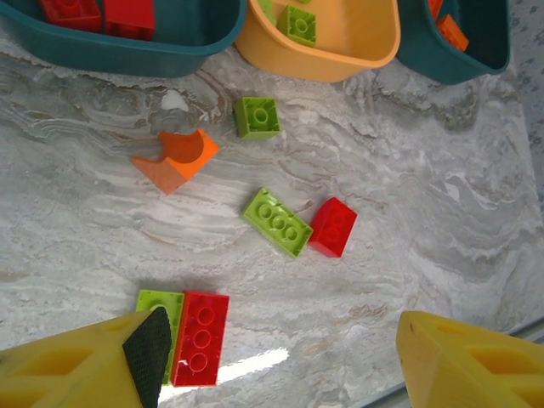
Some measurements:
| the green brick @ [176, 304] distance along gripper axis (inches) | 4.6 |
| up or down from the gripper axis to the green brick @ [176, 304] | down |
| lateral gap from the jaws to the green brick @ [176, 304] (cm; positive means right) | -7.6 |
